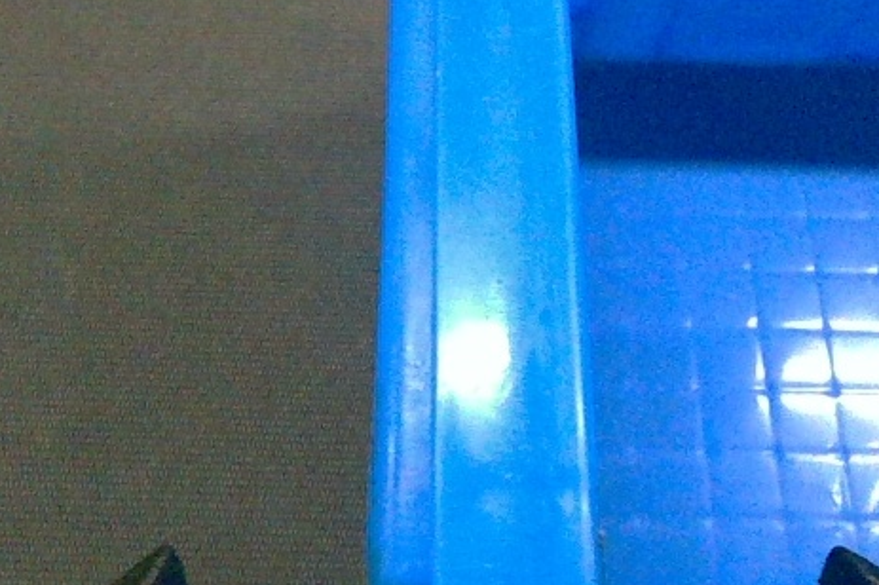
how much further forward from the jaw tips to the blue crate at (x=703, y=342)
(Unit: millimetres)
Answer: Along the gripper's pointing direction, the blue crate at (x=703, y=342) lies ahead of the fingertips by 146 mm.
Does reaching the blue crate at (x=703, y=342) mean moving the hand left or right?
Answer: For alignment with the blue crate at (x=703, y=342), the direction of travel is right.
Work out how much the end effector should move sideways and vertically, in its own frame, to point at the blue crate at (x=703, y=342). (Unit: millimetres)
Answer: The sideways and vertical offset from the gripper's axis to the blue crate at (x=703, y=342) is 76 mm right and 36 mm down.
